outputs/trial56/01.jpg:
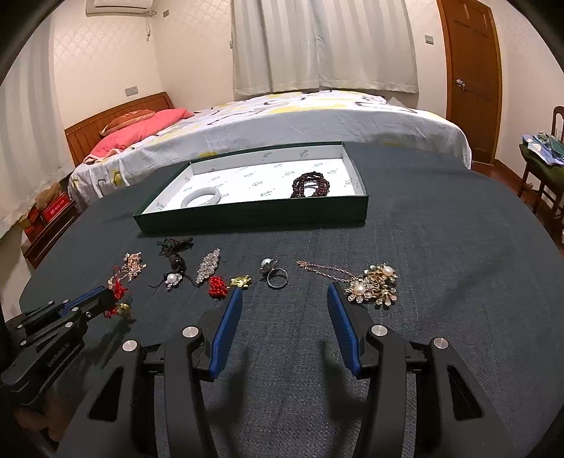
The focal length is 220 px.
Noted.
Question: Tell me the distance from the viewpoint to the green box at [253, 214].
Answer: 0.246 metres.

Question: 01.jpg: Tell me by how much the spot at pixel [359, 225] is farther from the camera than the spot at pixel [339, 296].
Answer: 0.135 metres.

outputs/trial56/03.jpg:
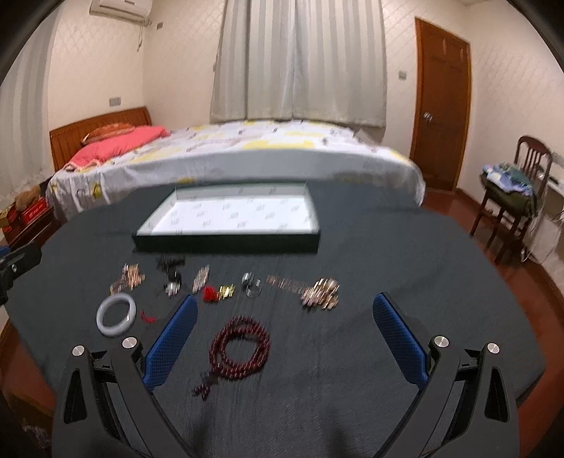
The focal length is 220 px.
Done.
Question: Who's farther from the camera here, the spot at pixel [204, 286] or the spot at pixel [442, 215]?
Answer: The spot at pixel [442, 215].

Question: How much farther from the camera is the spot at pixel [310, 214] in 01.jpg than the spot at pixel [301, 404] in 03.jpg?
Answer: 0.091 metres.

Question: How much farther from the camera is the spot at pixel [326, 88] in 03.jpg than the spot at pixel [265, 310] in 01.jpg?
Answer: 1.403 metres.

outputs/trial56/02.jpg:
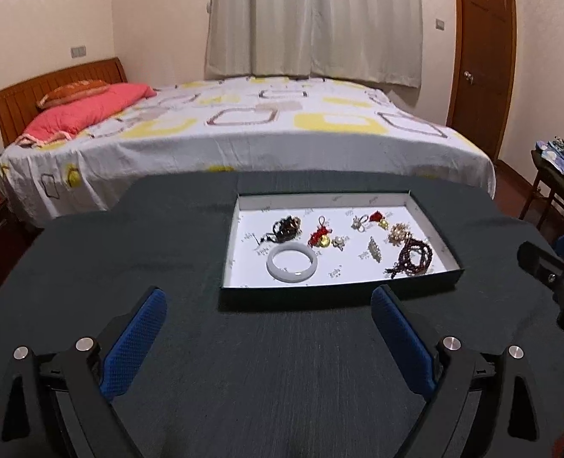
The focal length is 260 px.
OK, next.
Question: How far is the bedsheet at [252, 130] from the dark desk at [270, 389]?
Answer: 0.591 metres.

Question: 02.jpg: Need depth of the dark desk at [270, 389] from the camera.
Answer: 0.225 metres.

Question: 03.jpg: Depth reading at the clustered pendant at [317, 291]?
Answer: 0.254 metres.

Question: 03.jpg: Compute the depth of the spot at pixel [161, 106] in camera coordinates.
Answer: 1.755 metres.

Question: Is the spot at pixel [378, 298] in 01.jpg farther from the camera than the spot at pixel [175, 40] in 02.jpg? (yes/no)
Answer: No.

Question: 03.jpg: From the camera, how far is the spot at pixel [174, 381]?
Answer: 0.157 metres.

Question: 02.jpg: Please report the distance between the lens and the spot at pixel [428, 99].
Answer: 1.758 metres.

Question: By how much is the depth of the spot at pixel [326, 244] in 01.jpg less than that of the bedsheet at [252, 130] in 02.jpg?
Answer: 0.422 metres.

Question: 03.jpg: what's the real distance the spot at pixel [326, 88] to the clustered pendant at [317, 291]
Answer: 1.941 metres.

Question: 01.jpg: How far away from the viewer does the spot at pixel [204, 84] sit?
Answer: 1.678 metres.

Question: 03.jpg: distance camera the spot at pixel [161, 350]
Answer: 0.066 metres.

